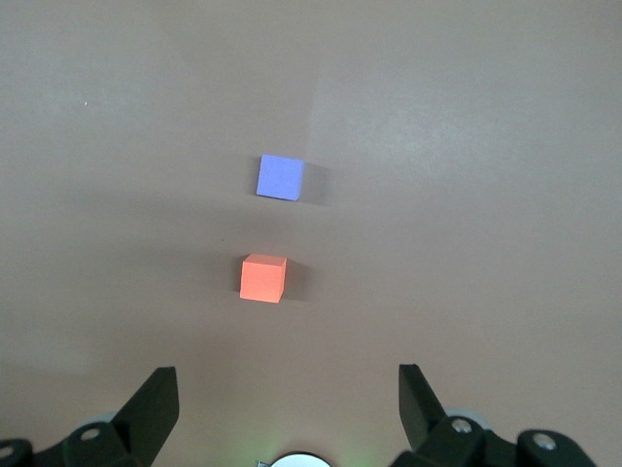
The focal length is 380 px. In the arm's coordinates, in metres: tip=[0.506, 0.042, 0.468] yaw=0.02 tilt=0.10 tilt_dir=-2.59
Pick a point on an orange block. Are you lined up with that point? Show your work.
Orange block: at (262, 269)
Where the gripper would land: (327, 224)
Offset right in the picture ≈ -0.099 m
Offset up in the picture ≈ -0.064 m
Picture right, in the arm's axes = (cos(yaw), sin(yaw)) = (cos(0.02), sin(0.02)) = (1.000, 0.020)
Picture up, in the arm's axes = (-sin(yaw), cos(yaw)) = (-0.020, 1.000)
Move = offset right × picture right + offset up × picture up = -0.099 × (1.000, 0.020) + (-0.064) × (-0.020, 1.000) = (-0.098, -0.066) m
Goal = tip + move = (0.506, 0.042) + (-0.098, -0.066) = (0.408, -0.024) m
Distance to move = √((-0.098)² + (-0.066)²) = 0.118 m
Lined up (within 0.02 m)? 0.118 ≥ 0.02, so no
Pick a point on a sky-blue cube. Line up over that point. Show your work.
Sky-blue cube: at (279, 172)
Where the gripper would land: (327, 224)
Offset right in the picture ≈ -0.070 m
Offset up in the picture ≈ 0.086 m
Picture right, in the arm's axes = (cos(yaw), sin(yaw)) = (cos(0.02), sin(0.02)) = (1.000, 0.020)
Picture up, in the arm's axes = (-sin(yaw), cos(yaw)) = (-0.020, 1.000)
Move = offset right × picture right + offset up × picture up = -0.070 × (1.000, 0.020) + 0.086 × (-0.020, 1.000) = (-0.072, 0.085) m
Goal = tip + move = (0.506, 0.042) + (-0.072, 0.085) = (0.434, 0.127) m
Distance to move = √((-0.072)² + 0.085²) = 0.111 m
Lined up already (within 0.02 m)? 0.111 ≥ 0.02, so no
